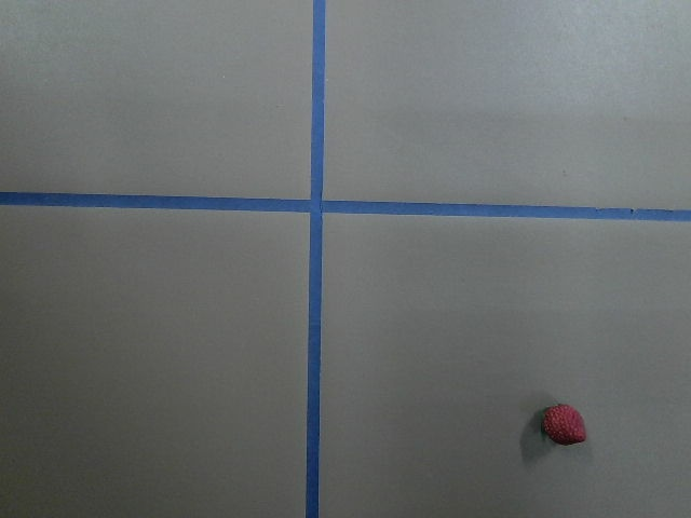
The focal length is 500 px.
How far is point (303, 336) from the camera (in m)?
0.395
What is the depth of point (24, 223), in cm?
37.8
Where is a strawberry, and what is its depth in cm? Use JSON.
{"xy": [563, 421], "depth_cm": 38.5}
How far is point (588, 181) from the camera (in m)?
0.418
